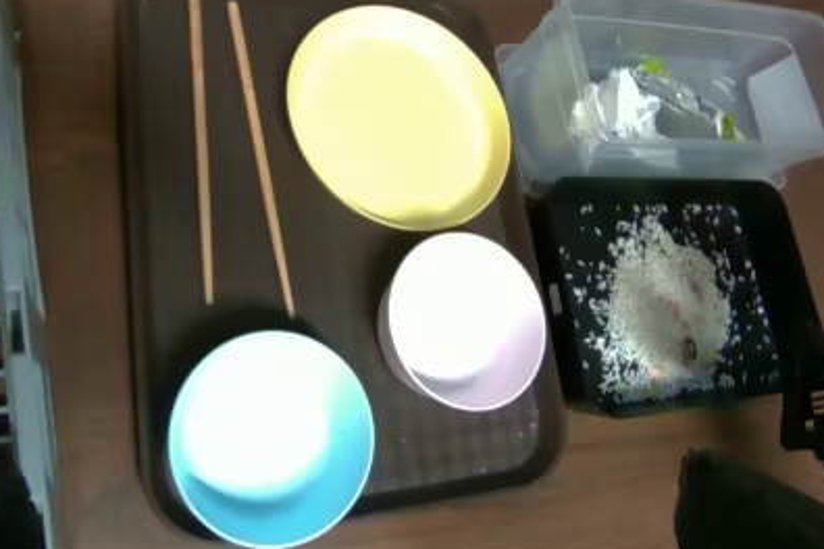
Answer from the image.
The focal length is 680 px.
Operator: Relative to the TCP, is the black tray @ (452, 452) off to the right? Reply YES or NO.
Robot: YES
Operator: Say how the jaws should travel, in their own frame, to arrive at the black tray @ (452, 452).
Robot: right: 76 mm, down: 260 mm, forward: 291 mm
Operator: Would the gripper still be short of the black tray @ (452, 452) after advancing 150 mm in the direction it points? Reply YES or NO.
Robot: YES
